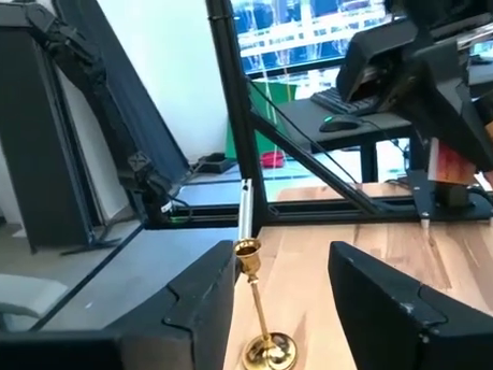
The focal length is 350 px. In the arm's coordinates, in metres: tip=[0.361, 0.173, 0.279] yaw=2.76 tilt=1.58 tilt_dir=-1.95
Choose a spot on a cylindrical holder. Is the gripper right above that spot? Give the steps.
Cylindrical holder: at (271, 351)
Spot straight below the gripper: below the picture
Error right in the picture ≈ -0.046 m
Error up in the picture ≈ 0.230 m
Picture right, in the arm's axes = (cos(yaw), sin(yaw)) = (cos(2.76), sin(2.76)) = (-0.928, 0.372)
Picture up, in the arm's axes = (-sin(yaw), cos(yaw)) = (-0.372, -0.928)
Move = error right · picture right + error up · picture up = -0.046 · (-0.928, 0.372) + 0.230 · (-0.372, -0.928) = (-0.043, -0.231) m
Goal = tip + move = (0.361, 0.173) + (-0.043, -0.231) = (0.318, -0.058) m
Distance to move = √((-0.043)² + (-0.231)²) = 0.235 m
Lined up (within 0.02 m)? 0.235 ≥ 0.02, so no
